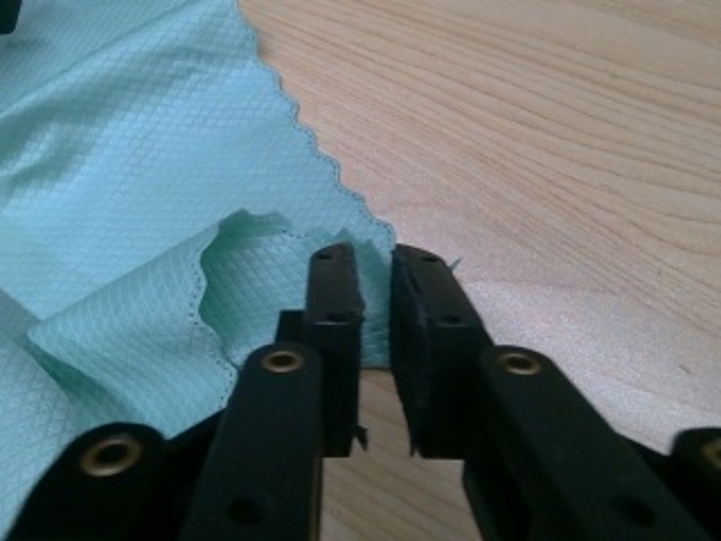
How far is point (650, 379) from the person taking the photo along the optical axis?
12.5 centimetres

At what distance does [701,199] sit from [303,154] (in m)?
0.12

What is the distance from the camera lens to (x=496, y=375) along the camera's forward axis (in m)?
0.07

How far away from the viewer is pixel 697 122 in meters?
0.15

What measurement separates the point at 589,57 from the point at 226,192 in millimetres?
127

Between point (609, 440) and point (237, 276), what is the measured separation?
8.2 cm

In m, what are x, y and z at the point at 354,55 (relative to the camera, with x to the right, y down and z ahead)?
(-0.002, -0.074, 0.168)

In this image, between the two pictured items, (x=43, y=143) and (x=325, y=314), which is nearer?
(x=325, y=314)

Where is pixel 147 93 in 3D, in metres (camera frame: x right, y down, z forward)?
(-0.070, -0.058, 0.157)

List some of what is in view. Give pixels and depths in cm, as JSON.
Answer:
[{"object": "cloth", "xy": [25, 170], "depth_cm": 14.9}]

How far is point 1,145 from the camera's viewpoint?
0.14 m

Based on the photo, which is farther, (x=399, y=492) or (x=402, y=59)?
(x=402, y=59)

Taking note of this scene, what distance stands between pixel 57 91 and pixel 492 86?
0.453 feet

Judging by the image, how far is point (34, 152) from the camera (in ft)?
0.49

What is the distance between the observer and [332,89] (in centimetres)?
16.2

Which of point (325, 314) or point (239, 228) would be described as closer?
point (325, 314)

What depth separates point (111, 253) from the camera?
0.14 meters

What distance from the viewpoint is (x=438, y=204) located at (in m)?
0.14
